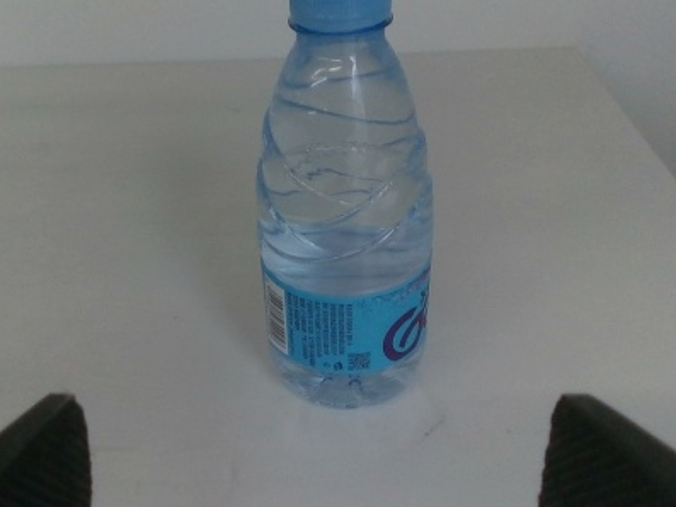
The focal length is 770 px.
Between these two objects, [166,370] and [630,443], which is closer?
[630,443]

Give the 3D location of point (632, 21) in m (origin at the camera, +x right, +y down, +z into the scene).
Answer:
(0.225, -0.179, 0.611)

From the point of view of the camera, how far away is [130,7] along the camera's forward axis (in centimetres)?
57.7

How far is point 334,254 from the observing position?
26.4 centimetres

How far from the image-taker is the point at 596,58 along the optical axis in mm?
627

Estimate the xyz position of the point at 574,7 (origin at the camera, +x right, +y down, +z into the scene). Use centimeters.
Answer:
(17.9, -18.8, 60.2)

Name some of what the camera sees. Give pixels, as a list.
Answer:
- water bottle (348, 225)

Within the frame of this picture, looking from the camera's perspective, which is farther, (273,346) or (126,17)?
(126,17)

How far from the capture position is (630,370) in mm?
327

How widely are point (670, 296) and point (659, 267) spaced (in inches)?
0.89

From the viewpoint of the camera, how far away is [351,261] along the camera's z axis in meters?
0.264

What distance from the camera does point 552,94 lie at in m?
0.545

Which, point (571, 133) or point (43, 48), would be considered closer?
point (571, 133)

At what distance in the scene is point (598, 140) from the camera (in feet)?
1.613

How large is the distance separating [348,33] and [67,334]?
19.9 centimetres

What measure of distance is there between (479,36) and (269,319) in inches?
15.37

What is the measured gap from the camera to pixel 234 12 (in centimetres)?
58.5

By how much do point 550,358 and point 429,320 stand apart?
5.3 centimetres
